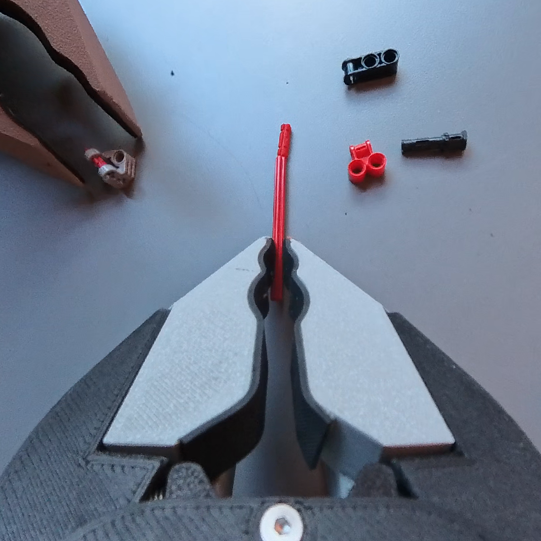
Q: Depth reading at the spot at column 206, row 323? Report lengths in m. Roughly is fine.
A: The spot at column 206, row 323 sits about 0.09 m away.
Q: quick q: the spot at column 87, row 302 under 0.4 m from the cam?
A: Yes.
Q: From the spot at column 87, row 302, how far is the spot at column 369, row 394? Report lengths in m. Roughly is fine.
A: ~0.15 m
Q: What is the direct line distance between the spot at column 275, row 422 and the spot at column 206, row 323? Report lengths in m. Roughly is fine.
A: Roughly 0.07 m.
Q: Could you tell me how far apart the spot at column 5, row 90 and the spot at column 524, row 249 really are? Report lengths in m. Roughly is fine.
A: It comes to 0.27 m.
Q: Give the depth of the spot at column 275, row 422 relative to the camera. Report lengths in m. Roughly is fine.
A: Around 0.14 m.
